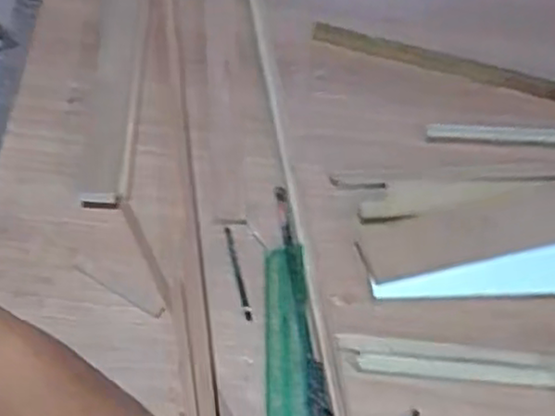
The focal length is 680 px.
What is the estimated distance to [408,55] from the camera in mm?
989

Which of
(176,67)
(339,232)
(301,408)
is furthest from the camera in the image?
(176,67)

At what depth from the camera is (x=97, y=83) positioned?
89.8 centimetres

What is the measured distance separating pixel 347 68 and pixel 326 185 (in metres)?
0.203

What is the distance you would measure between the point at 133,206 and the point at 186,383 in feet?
0.753

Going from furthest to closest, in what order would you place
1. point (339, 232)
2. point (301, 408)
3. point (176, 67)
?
1. point (176, 67)
2. point (339, 232)
3. point (301, 408)

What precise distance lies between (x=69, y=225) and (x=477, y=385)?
0.479m

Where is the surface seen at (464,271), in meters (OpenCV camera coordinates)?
(0.205, 0.073, 0.773)

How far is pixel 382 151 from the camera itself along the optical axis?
87.1 cm

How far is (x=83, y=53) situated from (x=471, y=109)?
0.511 m

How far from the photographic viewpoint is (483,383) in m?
0.708

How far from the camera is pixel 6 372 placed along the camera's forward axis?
345mm

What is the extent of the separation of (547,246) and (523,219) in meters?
0.042

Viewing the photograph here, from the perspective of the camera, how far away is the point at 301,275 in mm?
760

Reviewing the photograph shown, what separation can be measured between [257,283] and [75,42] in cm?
43.2

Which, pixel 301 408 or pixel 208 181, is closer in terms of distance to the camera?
pixel 301 408

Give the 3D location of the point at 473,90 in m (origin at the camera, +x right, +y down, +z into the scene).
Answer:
(0.253, -0.147, 0.957)

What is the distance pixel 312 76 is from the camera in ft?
3.135

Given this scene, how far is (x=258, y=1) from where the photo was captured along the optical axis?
99.4 cm

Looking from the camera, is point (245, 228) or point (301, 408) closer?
point (301, 408)

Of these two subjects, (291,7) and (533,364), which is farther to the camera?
(291,7)

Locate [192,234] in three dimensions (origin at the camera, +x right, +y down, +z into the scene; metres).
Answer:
(-0.100, 0.033, 0.783)

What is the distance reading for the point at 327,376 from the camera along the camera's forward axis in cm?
69.0
